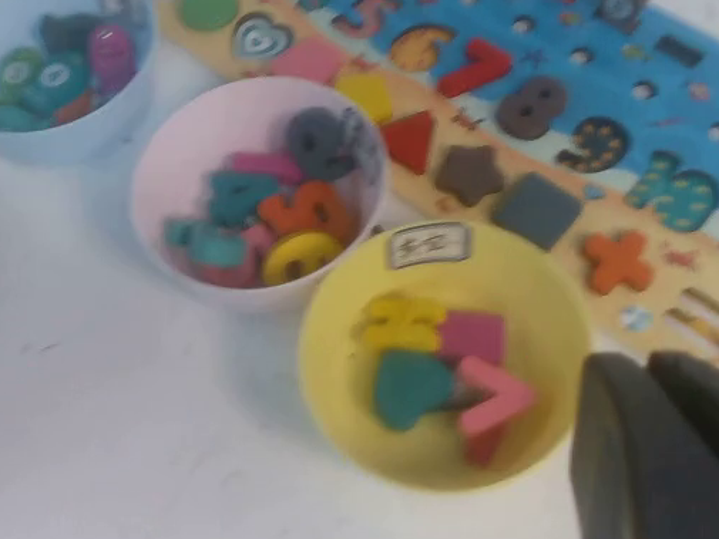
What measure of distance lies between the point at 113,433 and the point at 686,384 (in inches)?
13.21

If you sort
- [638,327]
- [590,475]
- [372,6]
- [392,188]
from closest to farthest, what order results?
[590,475] → [638,327] → [392,188] → [372,6]

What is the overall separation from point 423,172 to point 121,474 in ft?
0.69

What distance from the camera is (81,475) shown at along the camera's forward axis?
388 millimetres

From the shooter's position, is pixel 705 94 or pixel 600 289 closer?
pixel 600 289

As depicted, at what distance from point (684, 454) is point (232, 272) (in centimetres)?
34.3

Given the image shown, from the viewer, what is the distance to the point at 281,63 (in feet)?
1.59

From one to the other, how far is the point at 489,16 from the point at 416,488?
28.0 cm

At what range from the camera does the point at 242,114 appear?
44.5 centimetres

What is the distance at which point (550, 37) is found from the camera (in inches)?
19.22

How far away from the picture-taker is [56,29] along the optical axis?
1.613ft

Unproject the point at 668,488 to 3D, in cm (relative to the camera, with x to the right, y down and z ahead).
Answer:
(2.8, 2.0, 8.1)

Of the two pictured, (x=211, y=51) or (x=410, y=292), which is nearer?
(x=410, y=292)

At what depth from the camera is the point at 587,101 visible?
46.7 centimetres

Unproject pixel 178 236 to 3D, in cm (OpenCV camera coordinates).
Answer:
(-9.0, -1.6, 42.3)

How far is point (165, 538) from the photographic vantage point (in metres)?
0.37

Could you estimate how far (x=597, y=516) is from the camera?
0.11 m

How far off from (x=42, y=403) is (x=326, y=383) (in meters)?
0.14

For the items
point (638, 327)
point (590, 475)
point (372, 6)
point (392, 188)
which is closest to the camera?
point (590, 475)

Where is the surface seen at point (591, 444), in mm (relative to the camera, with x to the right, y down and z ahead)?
(29, 22, 112)

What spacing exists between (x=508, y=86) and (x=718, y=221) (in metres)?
0.13

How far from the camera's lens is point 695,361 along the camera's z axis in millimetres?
113

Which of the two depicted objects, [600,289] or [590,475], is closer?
[590,475]
